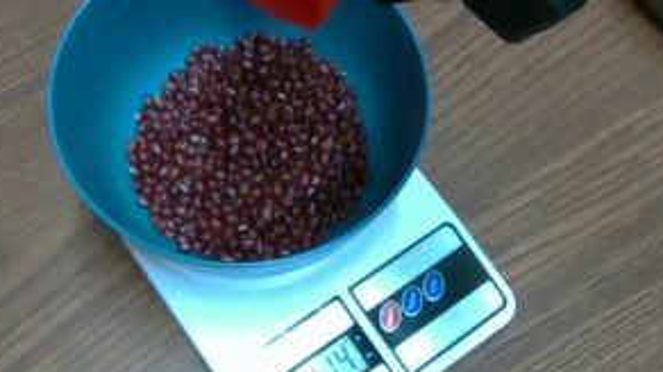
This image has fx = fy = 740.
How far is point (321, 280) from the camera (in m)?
0.382
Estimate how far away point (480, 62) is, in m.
0.456
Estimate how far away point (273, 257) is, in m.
0.358
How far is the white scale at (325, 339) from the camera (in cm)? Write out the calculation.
Physical span ≈ 14.9 cm
Opposite edges: (210, 365), (445, 207)
Span in the image = √((445 - 210)² + (365 - 207)²) = 283 px
Depth = focal length × physical span / span in the image = 740 × 14.9 / 283 = 39.0 cm
